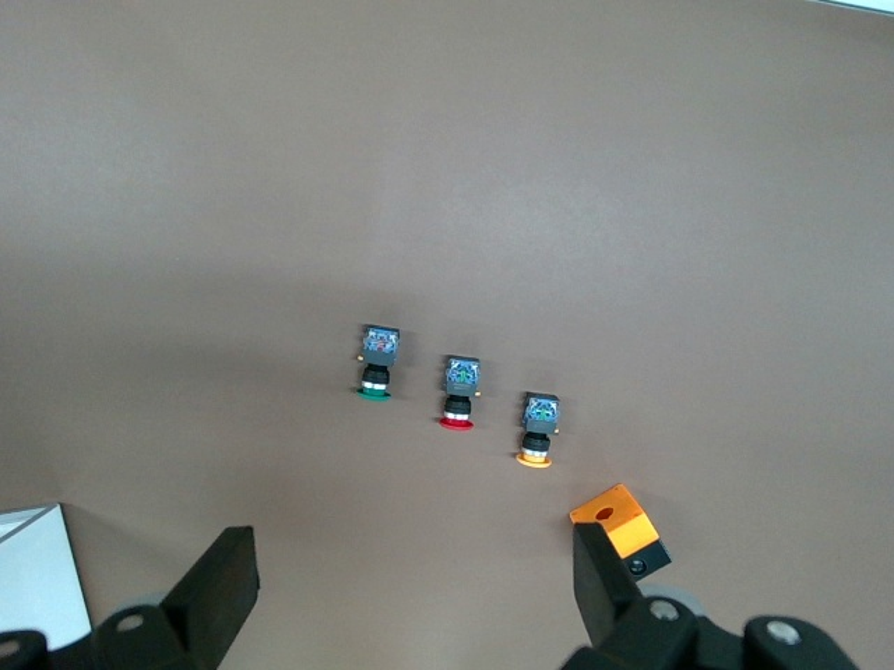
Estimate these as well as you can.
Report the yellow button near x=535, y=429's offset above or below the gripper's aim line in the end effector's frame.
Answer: Down 88 millimetres.
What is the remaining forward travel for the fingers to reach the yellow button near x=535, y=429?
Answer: About 413 millimetres.
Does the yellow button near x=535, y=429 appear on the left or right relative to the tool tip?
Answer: Right.
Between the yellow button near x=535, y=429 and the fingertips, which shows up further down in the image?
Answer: The fingertips.
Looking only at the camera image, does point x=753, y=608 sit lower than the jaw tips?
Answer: Yes.
